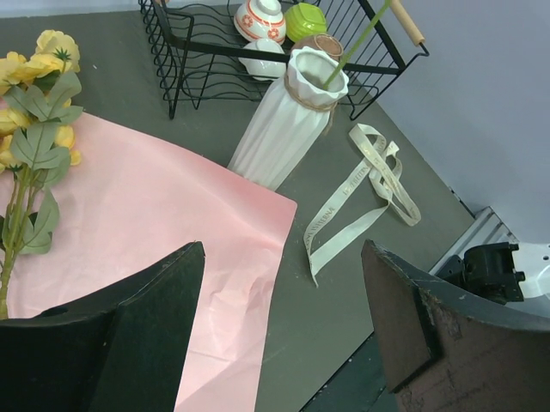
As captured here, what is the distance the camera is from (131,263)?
0.415m

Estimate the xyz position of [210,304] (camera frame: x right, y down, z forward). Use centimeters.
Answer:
(-8.9, 12.5, 42.9)

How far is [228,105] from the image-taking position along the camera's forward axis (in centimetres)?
60.2

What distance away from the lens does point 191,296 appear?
0.128 m

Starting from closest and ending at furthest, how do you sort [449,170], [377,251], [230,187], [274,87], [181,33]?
[377,251] < [274,87] < [230,187] < [181,33] < [449,170]

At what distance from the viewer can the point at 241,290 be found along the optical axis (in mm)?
454

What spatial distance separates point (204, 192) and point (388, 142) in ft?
1.464

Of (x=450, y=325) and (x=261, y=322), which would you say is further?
(x=261, y=322)

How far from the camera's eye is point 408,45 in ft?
2.463

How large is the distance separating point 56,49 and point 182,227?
11.39 inches

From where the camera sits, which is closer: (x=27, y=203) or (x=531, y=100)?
(x=27, y=203)

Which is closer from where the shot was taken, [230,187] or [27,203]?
[27,203]

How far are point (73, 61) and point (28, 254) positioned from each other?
0.268 m

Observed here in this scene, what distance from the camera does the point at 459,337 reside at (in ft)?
0.216

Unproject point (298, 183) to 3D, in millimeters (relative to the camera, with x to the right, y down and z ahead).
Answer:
(33, -41, 585)

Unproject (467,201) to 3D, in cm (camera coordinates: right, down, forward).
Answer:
(45.3, -1.3, 80.1)

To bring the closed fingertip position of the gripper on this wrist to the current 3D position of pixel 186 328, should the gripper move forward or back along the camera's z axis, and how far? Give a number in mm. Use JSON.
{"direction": "back", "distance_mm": 27}

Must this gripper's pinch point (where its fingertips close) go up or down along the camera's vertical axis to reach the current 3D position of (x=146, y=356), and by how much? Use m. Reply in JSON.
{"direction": "down", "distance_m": 0.021}

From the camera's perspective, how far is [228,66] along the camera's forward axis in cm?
64.3

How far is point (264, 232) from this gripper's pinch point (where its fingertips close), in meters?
0.356

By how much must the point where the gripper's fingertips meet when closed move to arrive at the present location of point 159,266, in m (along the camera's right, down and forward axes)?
(-0.040, 0.001, -0.039)

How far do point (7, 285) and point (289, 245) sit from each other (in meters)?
0.348

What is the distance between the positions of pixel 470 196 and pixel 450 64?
306 millimetres

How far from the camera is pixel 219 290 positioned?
44.2 cm

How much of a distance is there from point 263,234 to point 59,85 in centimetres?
32.3

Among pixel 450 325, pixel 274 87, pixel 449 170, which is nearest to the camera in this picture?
pixel 450 325

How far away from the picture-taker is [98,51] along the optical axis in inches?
21.50
